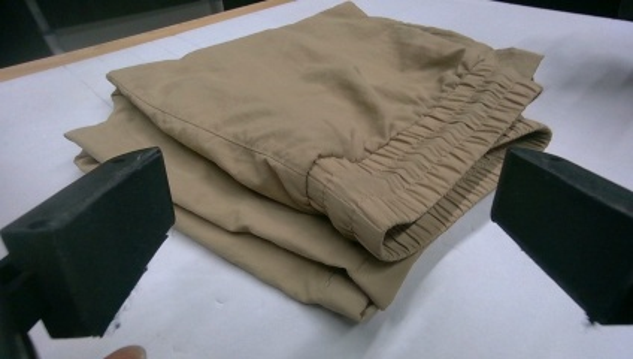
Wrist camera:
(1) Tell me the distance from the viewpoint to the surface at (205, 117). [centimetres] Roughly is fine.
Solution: 20
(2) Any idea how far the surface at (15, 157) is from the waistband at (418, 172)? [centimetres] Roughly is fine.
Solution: 26
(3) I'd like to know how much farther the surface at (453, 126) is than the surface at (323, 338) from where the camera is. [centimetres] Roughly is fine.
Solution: 7
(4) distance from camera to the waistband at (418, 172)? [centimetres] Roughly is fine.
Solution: 17
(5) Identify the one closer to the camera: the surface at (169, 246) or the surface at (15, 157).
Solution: surface at (169, 246)
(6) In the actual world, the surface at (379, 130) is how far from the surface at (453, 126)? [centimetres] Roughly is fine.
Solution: 4
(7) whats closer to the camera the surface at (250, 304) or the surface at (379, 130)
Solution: surface at (250, 304)
